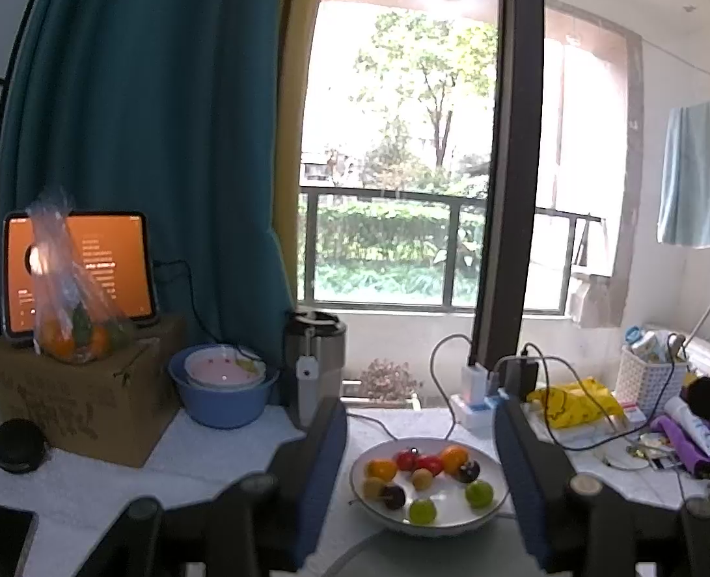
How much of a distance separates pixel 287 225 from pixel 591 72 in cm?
160.8

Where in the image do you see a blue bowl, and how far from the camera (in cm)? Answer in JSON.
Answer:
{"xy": [223, 399], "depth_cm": 48.8}

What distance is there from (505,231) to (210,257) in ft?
1.590

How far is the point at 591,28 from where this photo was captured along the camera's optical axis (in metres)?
1.213

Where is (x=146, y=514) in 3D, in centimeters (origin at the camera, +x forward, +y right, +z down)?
(6.8, -4.8, 4.7)

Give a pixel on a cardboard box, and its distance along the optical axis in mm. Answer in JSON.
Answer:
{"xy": [89, 402], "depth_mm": 384}

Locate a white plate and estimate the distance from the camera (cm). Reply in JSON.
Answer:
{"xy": [425, 531], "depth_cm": 32.0}

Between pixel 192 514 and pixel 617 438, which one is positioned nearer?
pixel 192 514

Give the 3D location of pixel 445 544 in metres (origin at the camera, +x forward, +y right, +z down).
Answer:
(0.330, 0.081, 0.253)

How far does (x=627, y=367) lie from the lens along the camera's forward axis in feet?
1.795

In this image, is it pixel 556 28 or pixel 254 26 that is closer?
pixel 254 26

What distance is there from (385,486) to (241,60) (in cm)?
53.1

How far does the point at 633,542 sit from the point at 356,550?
1.138ft

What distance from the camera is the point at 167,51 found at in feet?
1.612

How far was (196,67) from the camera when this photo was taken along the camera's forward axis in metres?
0.505

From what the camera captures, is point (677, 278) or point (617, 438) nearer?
point (617, 438)

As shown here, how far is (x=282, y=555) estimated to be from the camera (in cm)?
6.7

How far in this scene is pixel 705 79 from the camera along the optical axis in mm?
1153

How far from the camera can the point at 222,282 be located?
23.28 inches

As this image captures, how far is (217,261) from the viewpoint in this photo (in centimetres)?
58.9
